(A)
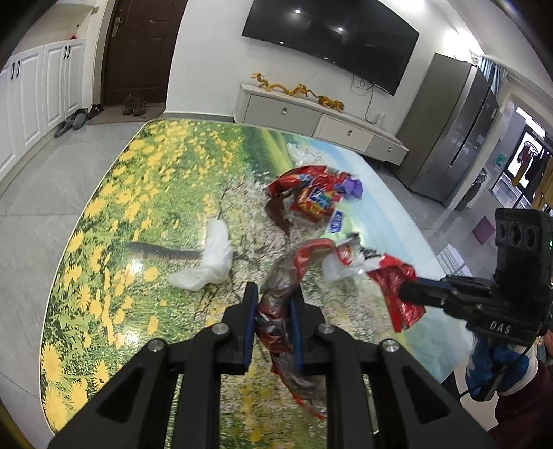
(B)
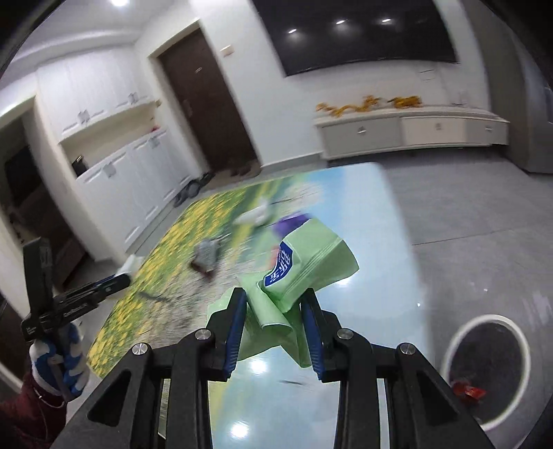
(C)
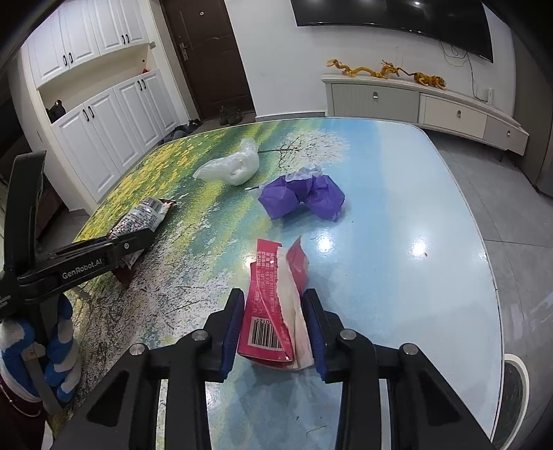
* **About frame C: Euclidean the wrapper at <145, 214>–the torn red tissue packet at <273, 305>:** 16.9 cm.
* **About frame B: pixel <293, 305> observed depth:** 11.1 cm.
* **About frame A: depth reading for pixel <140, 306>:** 14.7 cm.
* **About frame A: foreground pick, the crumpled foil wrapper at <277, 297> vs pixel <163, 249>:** The crumpled foil wrapper at <277, 297>.
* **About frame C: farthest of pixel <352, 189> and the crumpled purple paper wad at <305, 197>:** Pixel <352, 189>.
